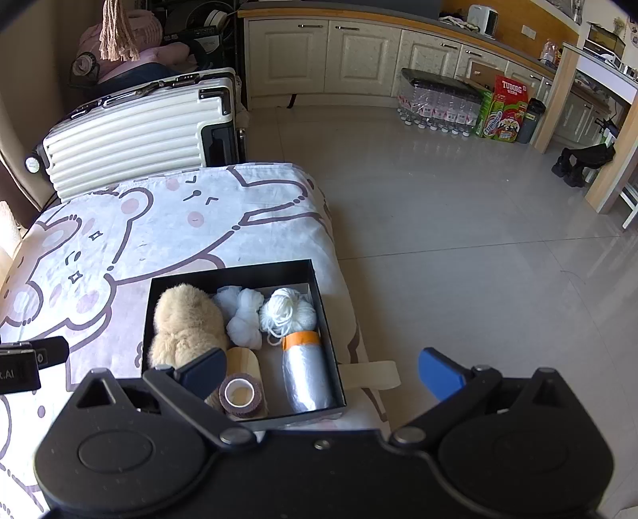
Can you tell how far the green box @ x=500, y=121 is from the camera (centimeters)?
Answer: 117.7cm
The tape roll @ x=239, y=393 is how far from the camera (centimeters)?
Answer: 27.6cm
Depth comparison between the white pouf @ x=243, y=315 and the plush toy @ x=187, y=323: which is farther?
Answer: the white pouf
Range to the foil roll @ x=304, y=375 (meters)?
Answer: 0.285m
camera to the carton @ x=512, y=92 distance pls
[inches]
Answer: 41.6in
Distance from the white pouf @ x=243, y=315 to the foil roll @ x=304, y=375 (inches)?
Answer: 4.0in
